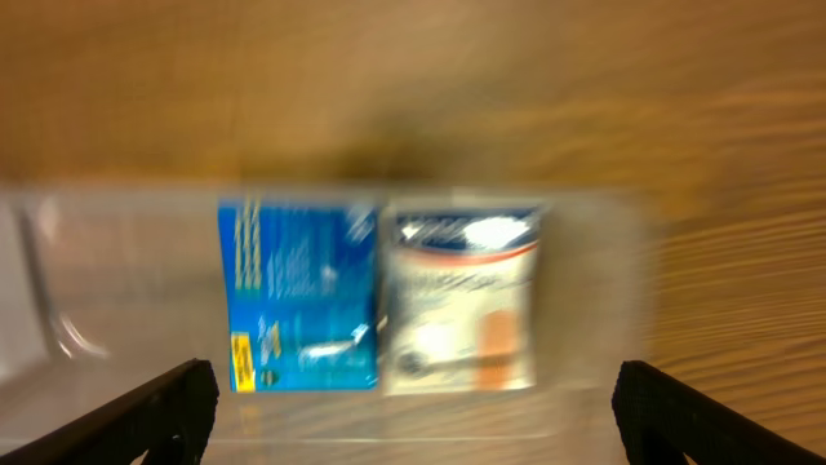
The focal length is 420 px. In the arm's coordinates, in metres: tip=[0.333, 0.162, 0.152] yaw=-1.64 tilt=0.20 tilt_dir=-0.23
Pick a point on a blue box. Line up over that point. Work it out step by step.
Blue box: pixel (297, 247)
Where the gripper would land: (403, 248)
Gap right in the image ≈ -0.054 m
Gap up in the image ≈ -0.003 m
Image right, in the arm's axes = (cos(yaw), sin(yaw)) = (cos(-1.64), sin(-1.64)) = (-0.069, -0.998)
Image up, in the arm's axes = (-sin(yaw), cos(yaw)) = (0.998, -0.069)
Move = gap right × image right + gap up × image up = -0.054 × (-0.069, -0.998) + (-0.003) × (0.998, -0.069) = (0.001, 0.054) m
Goal = tip + move = (0.333, 0.162) + (0.001, 0.054) = (0.334, 0.216) m
Length of the move = √(0.001² + 0.054²) = 0.054 m
Already lined up (within 0.02 m)? 0.054 ≥ 0.02, so no
